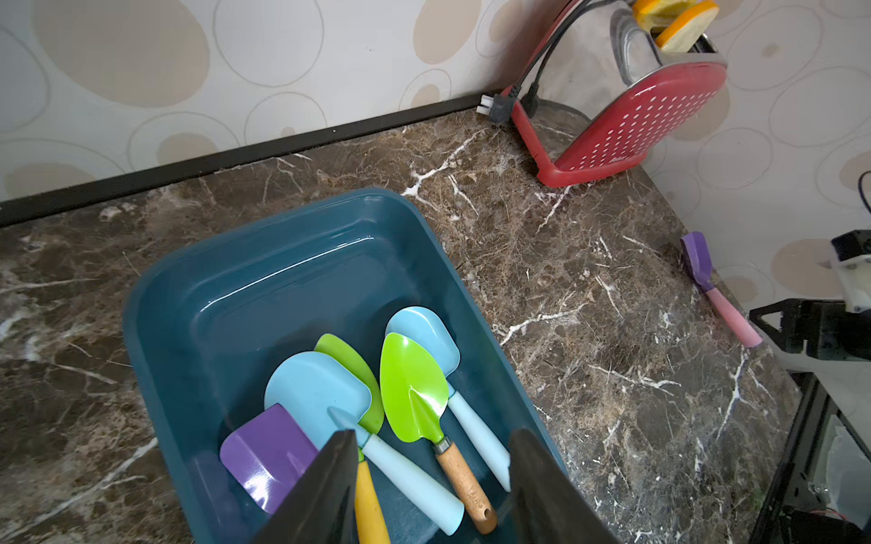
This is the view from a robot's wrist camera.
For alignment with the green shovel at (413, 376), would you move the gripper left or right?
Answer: Pretty sure it's left.
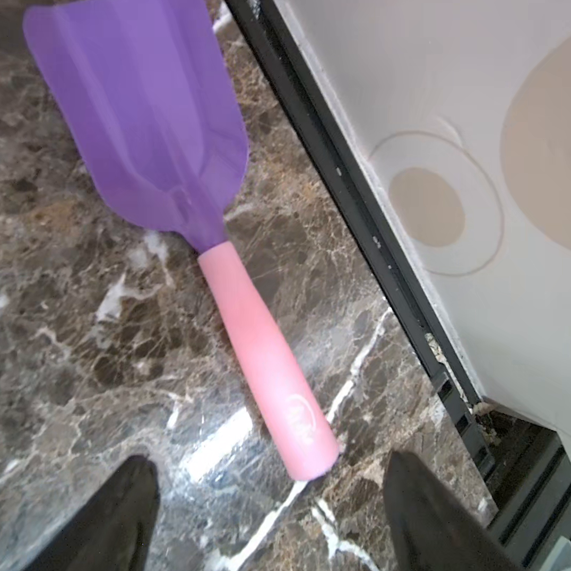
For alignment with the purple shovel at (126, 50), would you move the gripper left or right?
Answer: Pretty sure it's left.
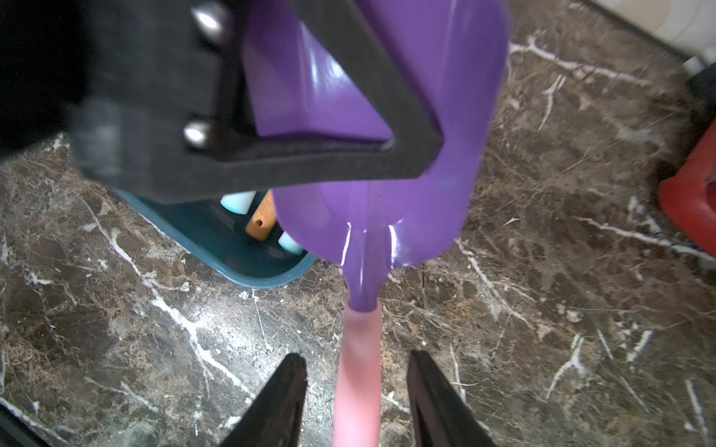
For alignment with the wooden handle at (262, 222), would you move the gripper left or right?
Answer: Pretty sure it's left.
